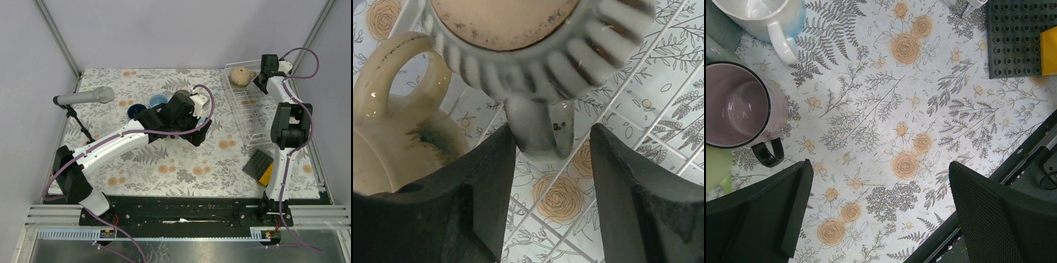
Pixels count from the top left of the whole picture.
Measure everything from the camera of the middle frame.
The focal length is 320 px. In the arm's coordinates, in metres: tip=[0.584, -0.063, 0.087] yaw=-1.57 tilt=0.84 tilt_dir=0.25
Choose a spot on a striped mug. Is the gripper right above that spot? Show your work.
Striped mug: pixel (606, 8)
Spot straight below the gripper: (583, 109)
Offset right in the image: about 0.031 m
Offset up in the image: about 0.047 m
Image right, in the arm's axes = (cos(yaw), sin(yaw)) = (cos(-1.57), sin(-1.57)) = (0.001, -1.000)
Image up, in the arm's axes = (-sin(yaw), cos(yaw)) = (1.000, 0.001)
Move = offset right * image right + offset up * image up = 0.031 * (0.001, -1.000) + 0.047 * (1.000, 0.001) = (0.047, -0.031) m
Goal = tip + move = (0.584, -0.063) + (0.047, -0.031) = (0.631, -0.094) m
Length of the move = sqrt(0.047^2 + (-0.031)^2) = 0.056 m
Lined up (within 0.02 m)? 0.056 >= 0.02, so no
